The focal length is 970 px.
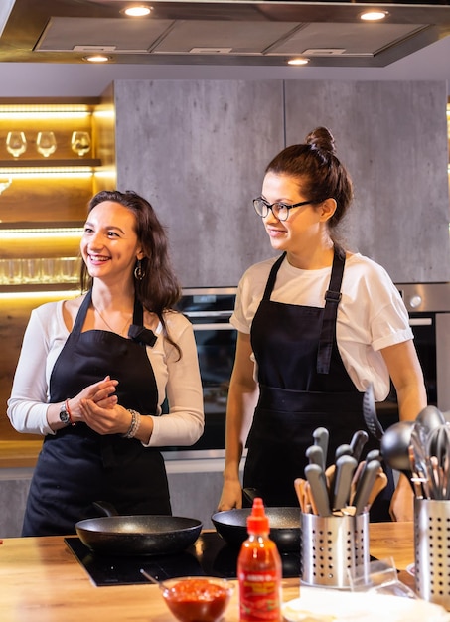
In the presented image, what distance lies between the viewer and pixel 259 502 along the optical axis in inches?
57.6

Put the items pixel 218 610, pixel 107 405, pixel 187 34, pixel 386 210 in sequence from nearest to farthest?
pixel 218 610 → pixel 187 34 → pixel 107 405 → pixel 386 210

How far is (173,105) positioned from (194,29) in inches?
86.7

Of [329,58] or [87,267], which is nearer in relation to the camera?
[329,58]

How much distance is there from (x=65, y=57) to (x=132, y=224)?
2.26 feet

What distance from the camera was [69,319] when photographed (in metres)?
2.63

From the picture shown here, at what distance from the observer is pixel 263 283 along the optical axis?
8.91 ft

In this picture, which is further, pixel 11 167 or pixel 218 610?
pixel 11 167

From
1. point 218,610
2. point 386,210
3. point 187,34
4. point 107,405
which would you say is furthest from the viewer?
point 386,210

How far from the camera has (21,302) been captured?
15.1 feet

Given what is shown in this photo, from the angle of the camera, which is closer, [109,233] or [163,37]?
[163,37]

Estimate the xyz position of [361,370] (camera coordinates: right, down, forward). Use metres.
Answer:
(0.35, 0.15, 2.49)

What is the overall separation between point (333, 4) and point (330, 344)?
3.30 ft

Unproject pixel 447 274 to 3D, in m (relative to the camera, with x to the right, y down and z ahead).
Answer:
(0.99, -0.16, 4.30)

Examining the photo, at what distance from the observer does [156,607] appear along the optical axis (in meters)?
1.59

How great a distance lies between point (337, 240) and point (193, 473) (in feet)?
5.51

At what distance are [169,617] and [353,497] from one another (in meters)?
0.37

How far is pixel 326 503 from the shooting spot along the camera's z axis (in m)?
1.61

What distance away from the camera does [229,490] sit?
8.12 ft

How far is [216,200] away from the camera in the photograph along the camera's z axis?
4105 mm

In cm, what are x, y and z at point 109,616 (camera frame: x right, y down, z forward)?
(-18, 48, 153)

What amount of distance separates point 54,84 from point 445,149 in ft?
6.10

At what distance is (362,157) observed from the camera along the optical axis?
421cm
